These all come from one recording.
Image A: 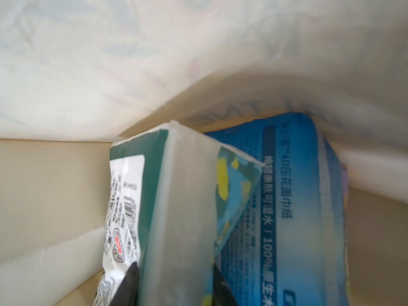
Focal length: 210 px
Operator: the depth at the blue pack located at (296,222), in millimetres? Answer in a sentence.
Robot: In camera coordinates, the blue pack located at (296,222) has a depth of 101 mm.
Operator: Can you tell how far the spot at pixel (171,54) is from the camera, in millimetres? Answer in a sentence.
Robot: The spot at pixel (171,54) sits 63 mm from the camera.
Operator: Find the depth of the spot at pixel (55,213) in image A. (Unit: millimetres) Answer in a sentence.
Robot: The distance between the lens and the spot at pixel (55,213) in image A is 107 mm.
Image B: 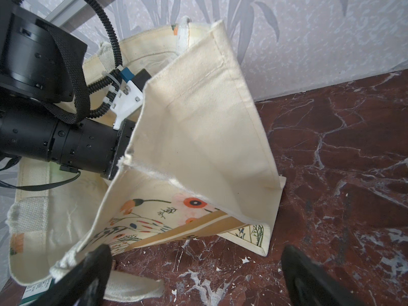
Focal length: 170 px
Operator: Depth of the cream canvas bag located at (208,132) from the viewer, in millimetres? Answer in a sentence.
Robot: Measured from the camera, the cream canvas bag located at (208,132) is 185 mm away.
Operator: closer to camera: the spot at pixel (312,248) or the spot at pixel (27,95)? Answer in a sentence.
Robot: Of the spot at pixel (312,248) and the spot at pixel (27,95), the shallower in depth is the spot at pixel (27,95).
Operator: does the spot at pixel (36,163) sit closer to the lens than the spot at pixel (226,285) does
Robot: yes
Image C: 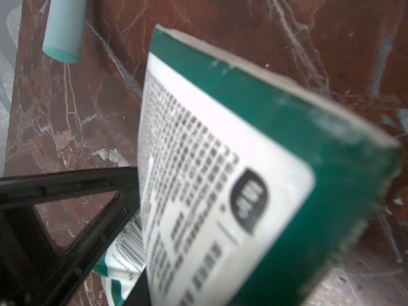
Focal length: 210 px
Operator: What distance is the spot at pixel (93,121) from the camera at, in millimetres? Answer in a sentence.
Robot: From the lens, the spot at pixel (93,121) is about 189 mm away.
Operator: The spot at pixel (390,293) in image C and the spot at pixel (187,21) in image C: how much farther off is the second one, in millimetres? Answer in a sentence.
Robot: The depth gap between the spot at pixel (390,293) in image C and the farther spot at pixel (187,21) in image C is 33 mm.
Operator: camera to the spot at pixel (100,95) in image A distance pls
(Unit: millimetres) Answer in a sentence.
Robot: The image puts the spot at pixel (100,95) in image A at a depth of 77 mm.
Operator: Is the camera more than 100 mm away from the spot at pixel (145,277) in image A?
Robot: no
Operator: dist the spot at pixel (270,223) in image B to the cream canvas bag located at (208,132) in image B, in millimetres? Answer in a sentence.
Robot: As the crow flies, the spot at pixel (270,223) in image B to the cream canvas bag located at (208,132) in image B is 211 mm.
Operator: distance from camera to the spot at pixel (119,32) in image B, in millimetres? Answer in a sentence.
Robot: The range from the camera to the spot at pixel (119,32) in image B is 481 mm.
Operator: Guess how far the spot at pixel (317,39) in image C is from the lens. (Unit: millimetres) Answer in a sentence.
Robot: The spot at pixel (317,39) in image C sits 100 mm from the camera.
